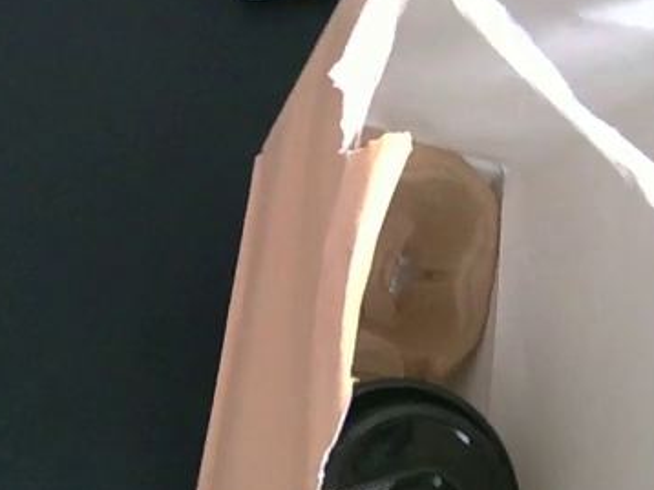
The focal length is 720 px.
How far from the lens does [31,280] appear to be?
38.2cm

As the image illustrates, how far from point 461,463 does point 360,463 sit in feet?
0.127

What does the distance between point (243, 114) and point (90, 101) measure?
0.089m

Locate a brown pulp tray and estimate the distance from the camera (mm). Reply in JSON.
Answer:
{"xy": [439, 264], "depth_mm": 306}

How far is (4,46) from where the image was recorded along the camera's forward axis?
0.430m

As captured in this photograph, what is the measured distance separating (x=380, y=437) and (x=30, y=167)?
271 millimetres

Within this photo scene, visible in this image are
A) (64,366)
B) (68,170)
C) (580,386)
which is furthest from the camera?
(68,170)

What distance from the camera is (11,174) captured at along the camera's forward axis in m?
0.402

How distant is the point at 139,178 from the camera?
1.337ft

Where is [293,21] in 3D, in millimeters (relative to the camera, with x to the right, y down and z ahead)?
(-21, -135, 451)

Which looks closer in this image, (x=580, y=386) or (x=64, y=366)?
(x=580, y=386)

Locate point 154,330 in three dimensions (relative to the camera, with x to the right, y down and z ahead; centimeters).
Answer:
(-9.2, 4.5, 37.9)

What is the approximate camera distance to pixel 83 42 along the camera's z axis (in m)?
0.434

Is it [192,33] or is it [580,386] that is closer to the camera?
[580,386]

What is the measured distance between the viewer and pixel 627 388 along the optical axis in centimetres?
24.5

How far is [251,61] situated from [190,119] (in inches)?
2.06

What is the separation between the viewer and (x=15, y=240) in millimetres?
389

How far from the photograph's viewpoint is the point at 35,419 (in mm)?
357
